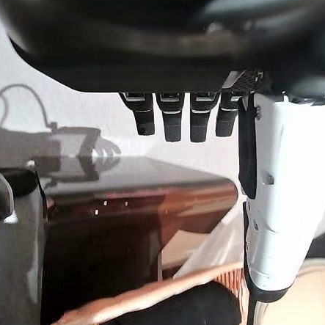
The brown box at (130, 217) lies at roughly 0.263 meters from the camera.
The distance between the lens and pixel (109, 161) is 0.516 meters.
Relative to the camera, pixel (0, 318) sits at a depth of 0.445 meters.
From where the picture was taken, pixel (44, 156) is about 0.492 meters away.
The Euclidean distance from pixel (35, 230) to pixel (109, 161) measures 0.181 meters.
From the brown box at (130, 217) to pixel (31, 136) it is 0.323 meters.
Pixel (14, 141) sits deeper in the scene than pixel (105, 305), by 0.267 meters.
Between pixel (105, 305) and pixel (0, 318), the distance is 0.366 meters.
